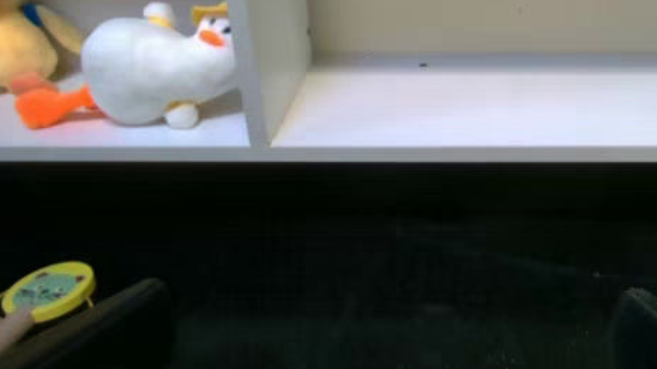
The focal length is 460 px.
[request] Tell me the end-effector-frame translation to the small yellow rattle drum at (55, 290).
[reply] left: 21.8 centimetres, down: 14.4 centimetres, forward: 13.7 centimetres
